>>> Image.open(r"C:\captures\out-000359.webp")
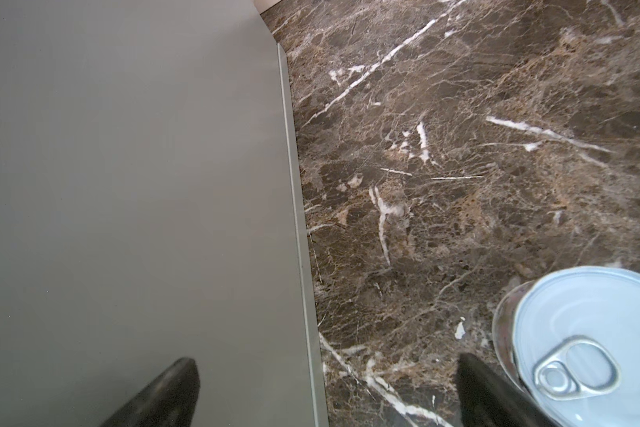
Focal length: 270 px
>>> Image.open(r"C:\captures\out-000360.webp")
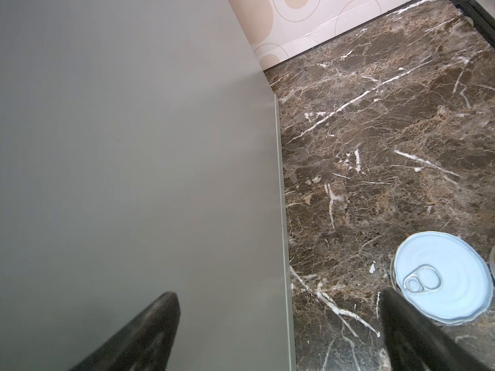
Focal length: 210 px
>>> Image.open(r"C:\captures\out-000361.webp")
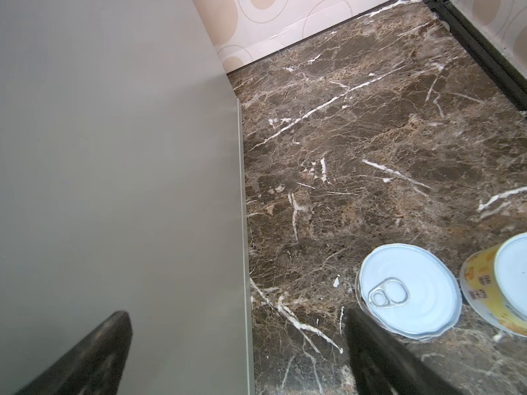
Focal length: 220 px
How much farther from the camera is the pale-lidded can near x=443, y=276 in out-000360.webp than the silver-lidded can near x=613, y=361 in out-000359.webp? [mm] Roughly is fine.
77 millimeters

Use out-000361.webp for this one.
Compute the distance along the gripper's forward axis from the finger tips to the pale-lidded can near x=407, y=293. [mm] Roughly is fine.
76 millimeters

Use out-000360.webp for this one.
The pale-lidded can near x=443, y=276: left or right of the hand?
Right

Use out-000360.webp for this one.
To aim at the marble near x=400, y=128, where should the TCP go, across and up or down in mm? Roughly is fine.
196 millimeters right; 13 millimeters up

